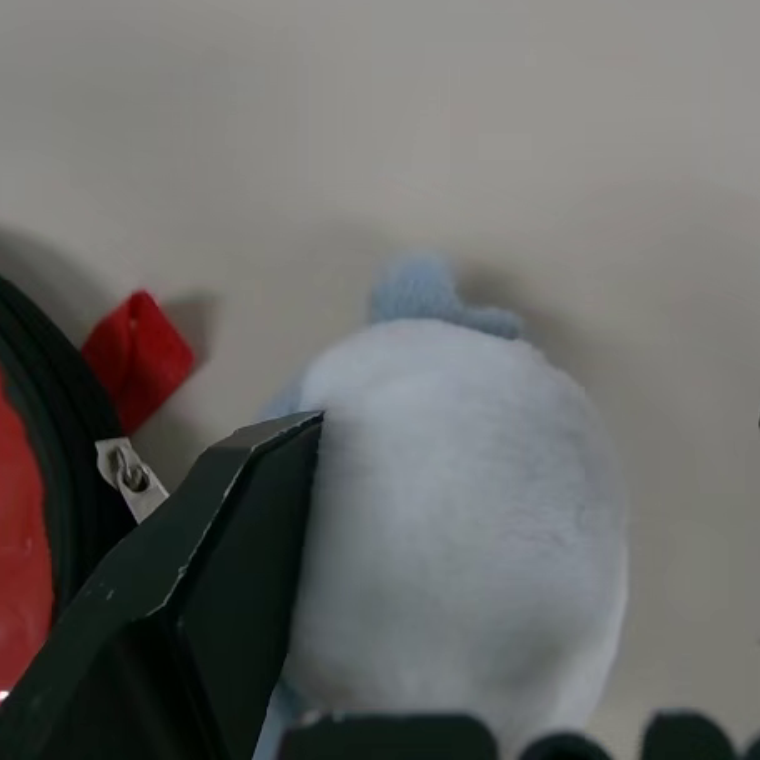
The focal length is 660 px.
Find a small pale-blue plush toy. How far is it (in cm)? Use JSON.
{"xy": [454, 512], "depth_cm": 8.9}
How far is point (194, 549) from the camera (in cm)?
6.3
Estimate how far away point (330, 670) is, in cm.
8.5
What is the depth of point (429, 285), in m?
0.119
